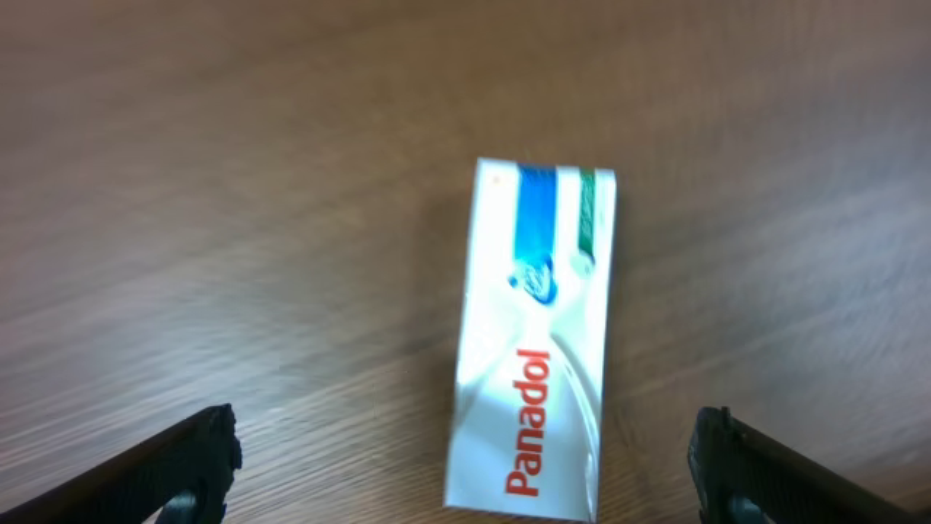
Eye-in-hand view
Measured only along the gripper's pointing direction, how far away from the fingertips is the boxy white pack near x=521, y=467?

3.9 centimetres

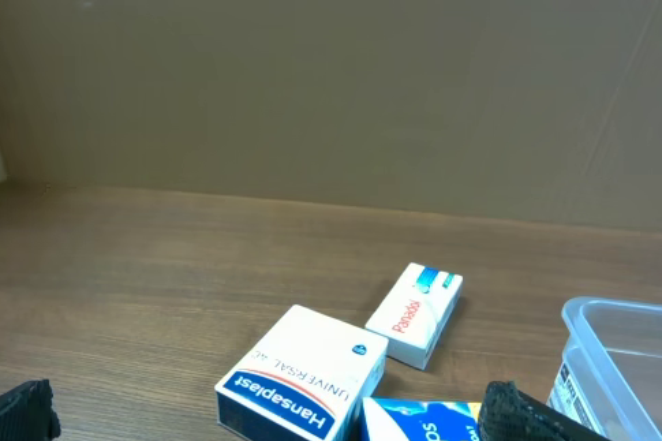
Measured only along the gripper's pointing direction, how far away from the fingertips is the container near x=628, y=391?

7.4 centimetres

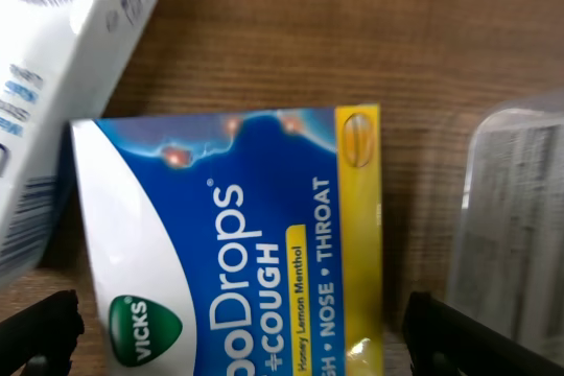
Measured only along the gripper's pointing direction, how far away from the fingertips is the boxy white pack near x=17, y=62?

0.6 centimetres

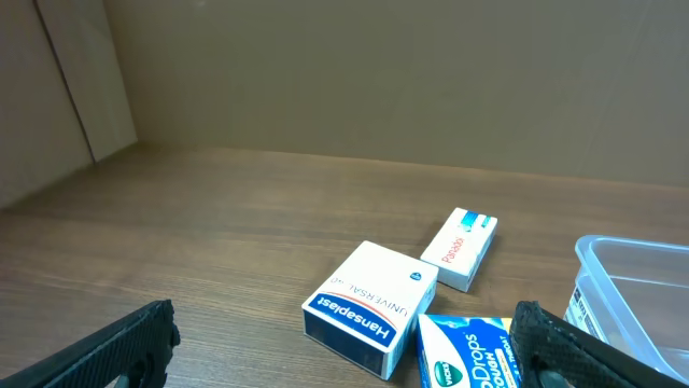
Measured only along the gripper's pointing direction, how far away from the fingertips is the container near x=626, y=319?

6.9 centimetres

